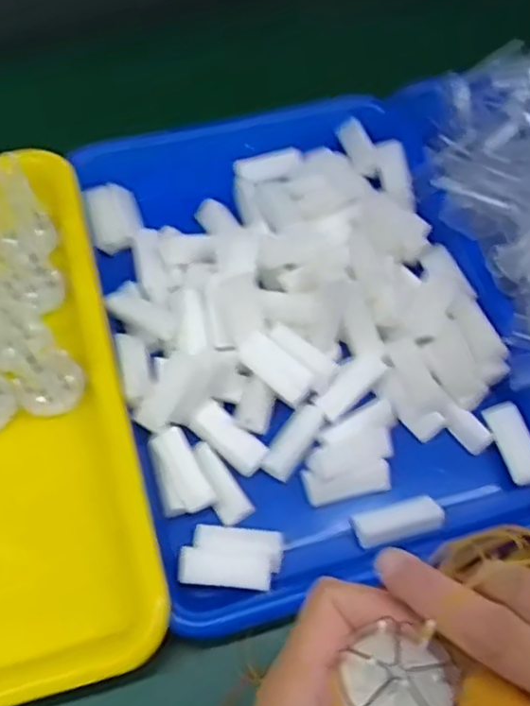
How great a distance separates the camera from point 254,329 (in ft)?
1.323

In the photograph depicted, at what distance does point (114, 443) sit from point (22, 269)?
0.436 ft

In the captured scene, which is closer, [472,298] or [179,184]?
[472,298]

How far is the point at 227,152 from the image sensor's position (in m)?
0.492

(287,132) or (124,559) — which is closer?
(124,559)

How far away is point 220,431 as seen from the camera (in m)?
0.374

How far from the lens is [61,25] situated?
1.552 metres

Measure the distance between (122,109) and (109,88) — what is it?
5.3 centimetres

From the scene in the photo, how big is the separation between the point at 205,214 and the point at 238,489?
0.199 meters

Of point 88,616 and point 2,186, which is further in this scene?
point 2,186

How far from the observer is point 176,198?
18.86 inches

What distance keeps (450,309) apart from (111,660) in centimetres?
27.6

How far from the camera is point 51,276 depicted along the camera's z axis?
1.361 feet

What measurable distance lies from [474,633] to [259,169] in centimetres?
36.0

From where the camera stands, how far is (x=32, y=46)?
1572mm

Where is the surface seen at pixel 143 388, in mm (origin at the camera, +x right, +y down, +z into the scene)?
(-69, 21, 378)

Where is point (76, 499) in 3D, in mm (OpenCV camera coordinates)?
(-101, 79, 350)

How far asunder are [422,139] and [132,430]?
293 mm

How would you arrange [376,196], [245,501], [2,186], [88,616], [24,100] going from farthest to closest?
1. [24,100]
2. [376,196]
3. [2,186]
4. [245,501]
5. [88,616]

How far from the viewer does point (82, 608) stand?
328 mm

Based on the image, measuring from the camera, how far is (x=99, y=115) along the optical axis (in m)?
1.632

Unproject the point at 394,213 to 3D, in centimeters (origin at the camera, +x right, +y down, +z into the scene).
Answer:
(8.7, -9.4, 45.5)

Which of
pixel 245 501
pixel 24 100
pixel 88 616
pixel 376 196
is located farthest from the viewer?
pixel 24 100
